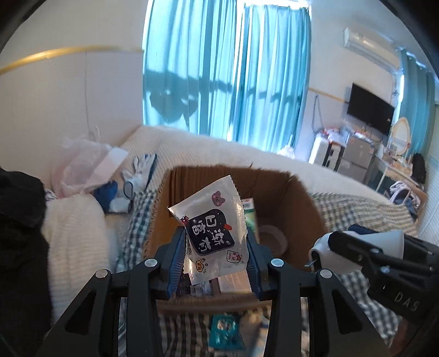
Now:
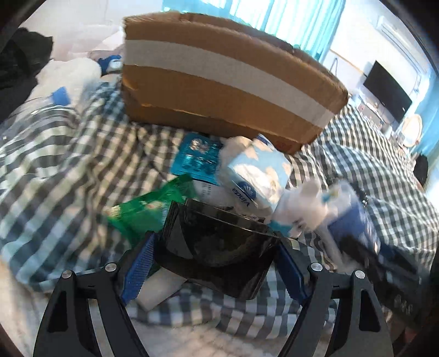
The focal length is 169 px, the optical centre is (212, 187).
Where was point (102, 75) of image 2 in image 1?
[105, 215]
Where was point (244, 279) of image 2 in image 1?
out of view
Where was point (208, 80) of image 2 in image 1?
[226, 308]
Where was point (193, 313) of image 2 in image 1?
out of view
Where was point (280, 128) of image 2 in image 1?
hidden
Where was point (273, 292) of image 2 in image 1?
out of view
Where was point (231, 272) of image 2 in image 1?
out of view
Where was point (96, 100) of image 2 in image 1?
hidden
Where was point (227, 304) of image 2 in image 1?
out of view
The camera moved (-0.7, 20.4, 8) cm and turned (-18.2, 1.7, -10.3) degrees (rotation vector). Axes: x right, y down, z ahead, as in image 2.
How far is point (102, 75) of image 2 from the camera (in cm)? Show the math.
Same point in image 1: (105, 215)
Lens distortion: too large to triangulate
Depth: about 31.6 cm
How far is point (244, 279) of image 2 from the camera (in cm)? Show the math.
Same point in image 1: out of view, so can't triangulate
Depth: about 8.8 cm
